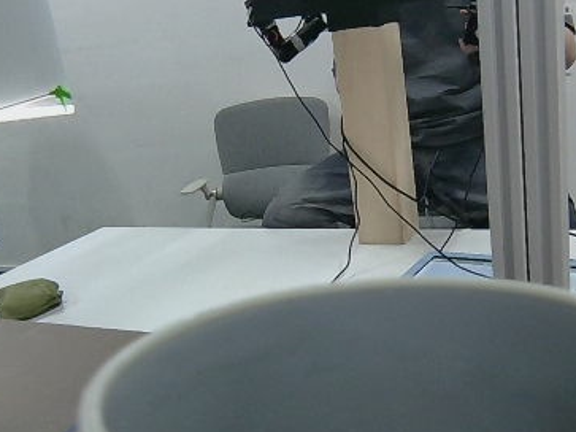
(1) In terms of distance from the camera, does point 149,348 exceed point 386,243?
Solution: No.
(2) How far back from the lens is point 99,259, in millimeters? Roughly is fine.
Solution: 1578 mm.
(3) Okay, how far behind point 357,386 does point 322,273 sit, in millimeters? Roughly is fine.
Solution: 1138 mm.
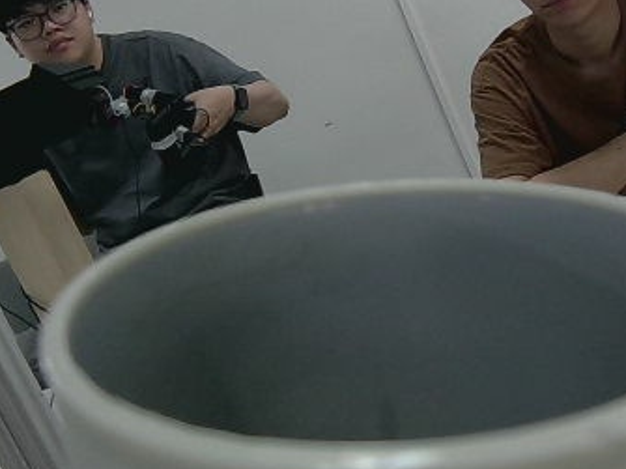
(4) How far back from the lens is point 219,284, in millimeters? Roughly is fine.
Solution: 132 mm.
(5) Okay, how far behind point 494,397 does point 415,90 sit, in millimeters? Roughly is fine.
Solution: 2419 mm.
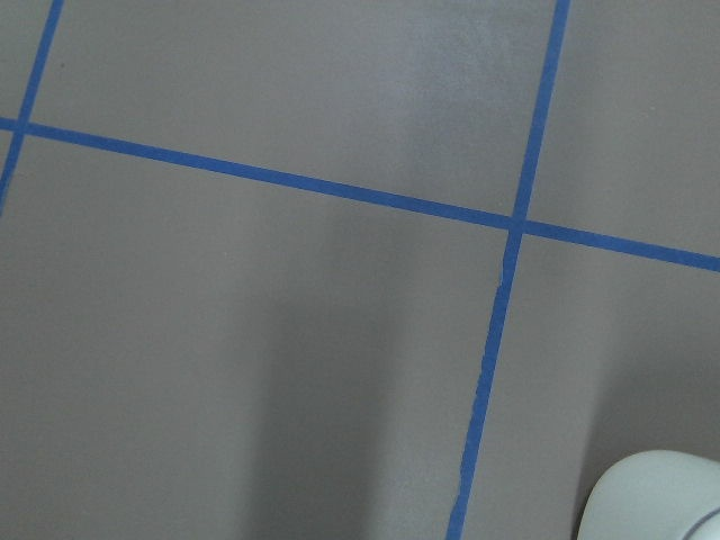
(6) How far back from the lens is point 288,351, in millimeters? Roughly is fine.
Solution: 384 mm.
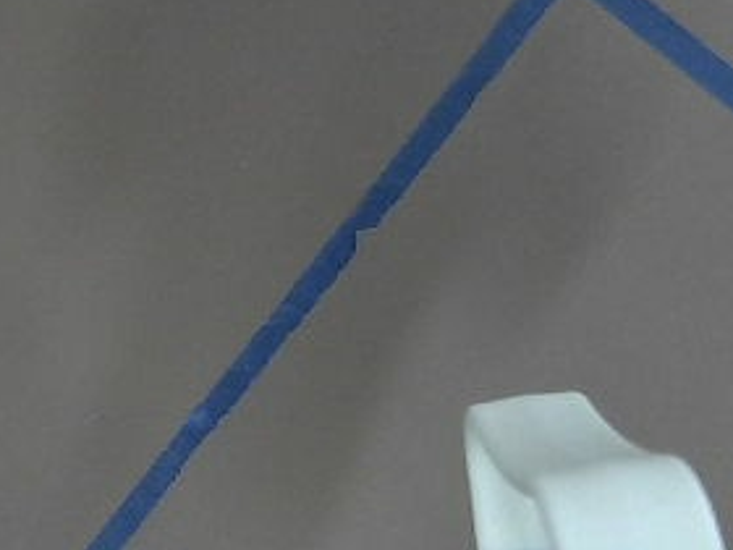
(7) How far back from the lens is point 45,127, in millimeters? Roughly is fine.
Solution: 371 mm.
